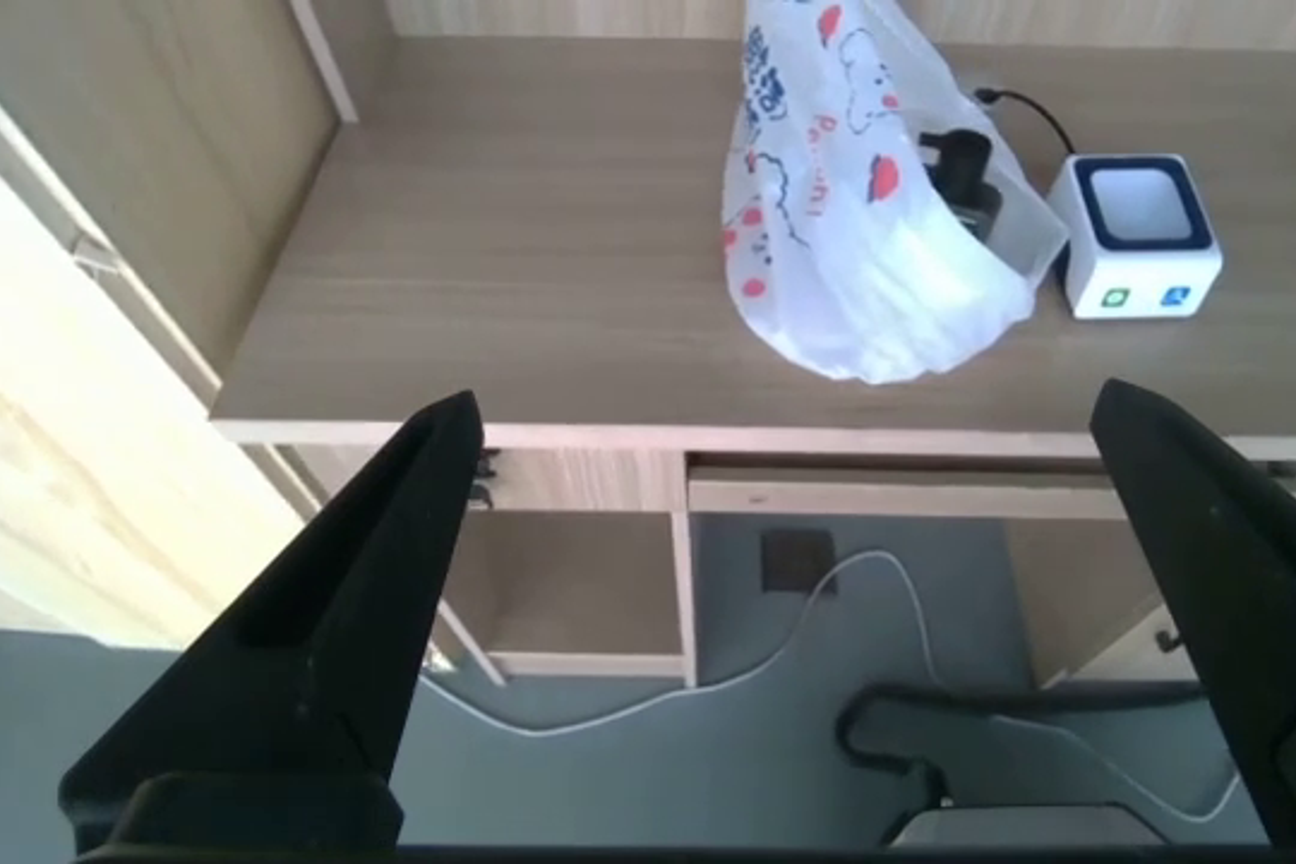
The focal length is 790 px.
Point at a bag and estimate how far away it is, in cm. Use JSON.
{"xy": [867, 241], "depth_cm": 47.7}
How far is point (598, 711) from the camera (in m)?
1.11
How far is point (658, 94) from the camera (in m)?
0.73
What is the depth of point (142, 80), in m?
0.49
